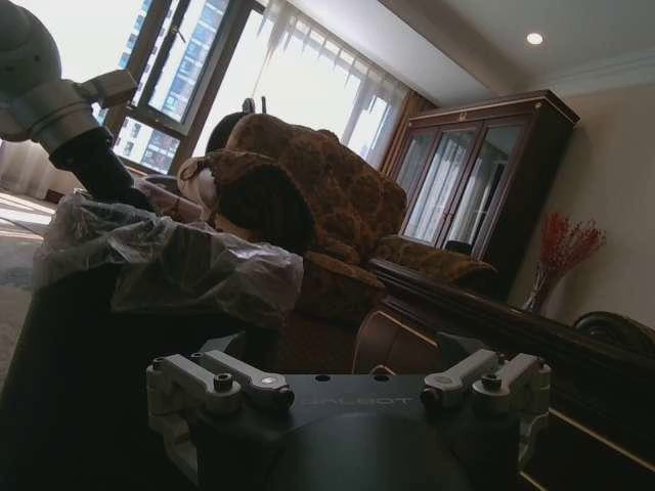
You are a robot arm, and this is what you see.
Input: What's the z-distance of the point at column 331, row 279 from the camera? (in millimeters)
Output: 1234 mm
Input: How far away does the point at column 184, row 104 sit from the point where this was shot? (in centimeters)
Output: 344.4 cm
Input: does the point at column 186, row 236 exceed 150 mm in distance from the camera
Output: yes
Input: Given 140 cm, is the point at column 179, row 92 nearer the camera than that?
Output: no
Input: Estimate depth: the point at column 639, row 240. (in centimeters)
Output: 233.9 cm
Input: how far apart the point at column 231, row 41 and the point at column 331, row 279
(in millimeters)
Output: 3097 mm
